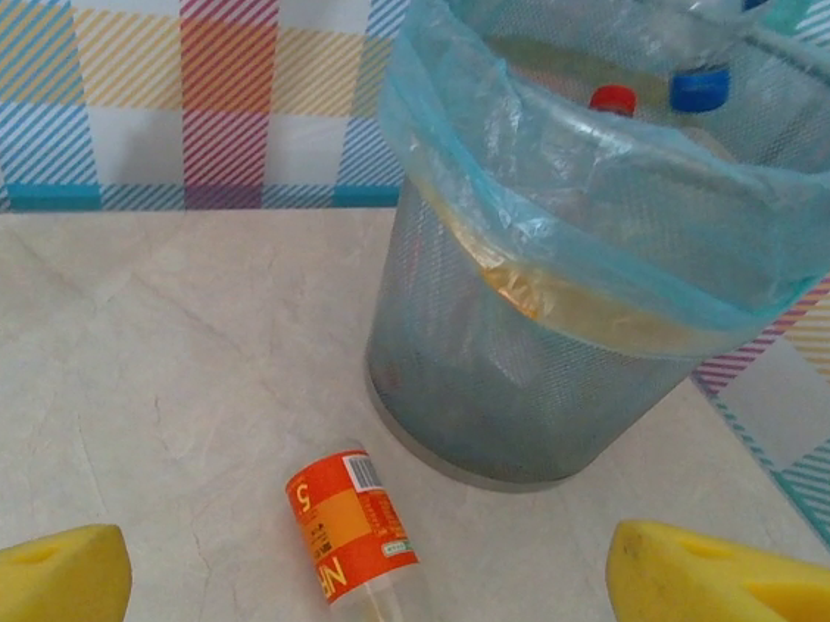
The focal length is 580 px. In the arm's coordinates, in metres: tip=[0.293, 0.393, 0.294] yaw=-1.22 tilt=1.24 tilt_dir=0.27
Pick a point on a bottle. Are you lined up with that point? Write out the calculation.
Bottle: at (364, 559)
Going straight down, the gripper lands: below the image
Offset right in the image ≈ 0.050 m
Offset up in the image ≈ 0.097 m
Image right, in the arm's axes = (cos(yaw), sin(yaw)) = (cos(-1.22), sin(-1.22)) = (0.344, -0.939)
Image up, in the arm's axes = (-sin(yaw), cos(yaw)) = (0.939, 0.344)
Move = offset right × image right + offset up × image up = 0.050 × (0.344, -0.939) + 0.097 × (0.939, 0.344) = (0.108, -0.014) m
Goal = tip + move = (0.293, 0.393) + (0.108, -0.014) = (0.401, 0.379) m
Length of the move = √(0.108² + (-0.014)²) = 0.109 m
Lined up (within 0.02 m)? 0.109 ≥ 0.02, so no
